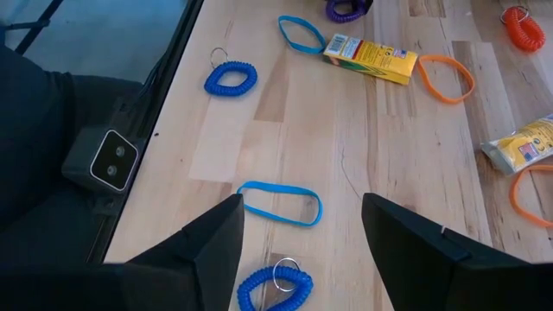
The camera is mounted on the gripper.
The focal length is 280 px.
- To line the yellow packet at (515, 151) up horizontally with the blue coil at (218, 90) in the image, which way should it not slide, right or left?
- right
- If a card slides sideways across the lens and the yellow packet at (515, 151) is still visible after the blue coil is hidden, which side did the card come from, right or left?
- left
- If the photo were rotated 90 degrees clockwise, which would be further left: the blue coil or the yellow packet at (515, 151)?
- the yellow packet
